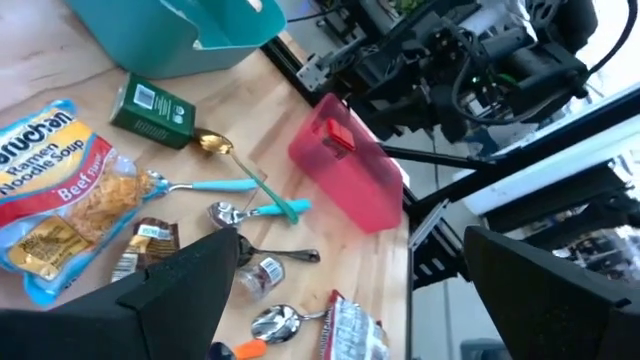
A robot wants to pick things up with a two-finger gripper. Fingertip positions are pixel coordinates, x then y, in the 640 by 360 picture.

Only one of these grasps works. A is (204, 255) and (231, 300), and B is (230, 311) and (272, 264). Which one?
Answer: B

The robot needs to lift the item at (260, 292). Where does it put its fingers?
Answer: [[230, 236], [274, 298]]

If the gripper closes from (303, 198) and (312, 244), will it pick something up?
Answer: No

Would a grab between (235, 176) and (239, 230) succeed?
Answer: Yes

